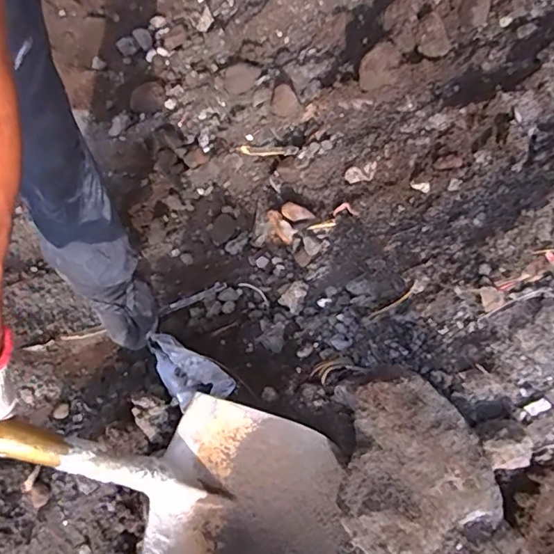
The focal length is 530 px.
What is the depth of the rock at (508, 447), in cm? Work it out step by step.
Opposite edges: (482, 443), (534, 443)
Physical size ≈ 6.2 cm
Size in pixels = 534 − 482 = 52 px
Depth = focal length × physical size ÷ size in pixels = 530 × 6.2 ÷ 52 = 63.2 cm
